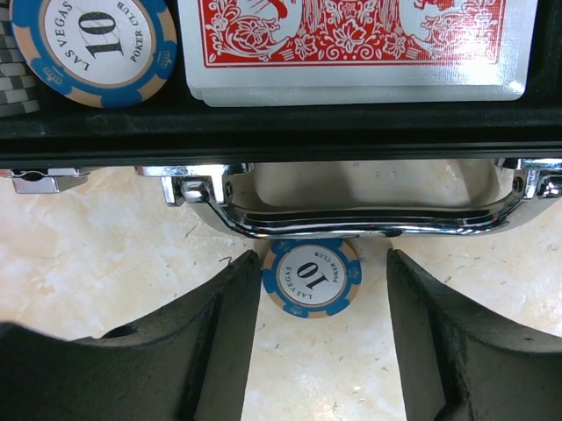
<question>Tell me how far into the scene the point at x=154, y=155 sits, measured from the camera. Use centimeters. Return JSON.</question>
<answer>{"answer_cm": 10.9}</answer>
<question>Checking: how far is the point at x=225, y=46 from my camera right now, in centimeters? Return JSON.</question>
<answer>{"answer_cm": 10.1}</answer>
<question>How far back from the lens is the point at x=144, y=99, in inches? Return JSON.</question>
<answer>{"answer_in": 4.6}</answer>
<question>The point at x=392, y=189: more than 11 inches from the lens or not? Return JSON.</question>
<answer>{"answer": false}</answer>
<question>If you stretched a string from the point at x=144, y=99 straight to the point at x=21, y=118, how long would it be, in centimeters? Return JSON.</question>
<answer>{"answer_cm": 3.1}</answer>
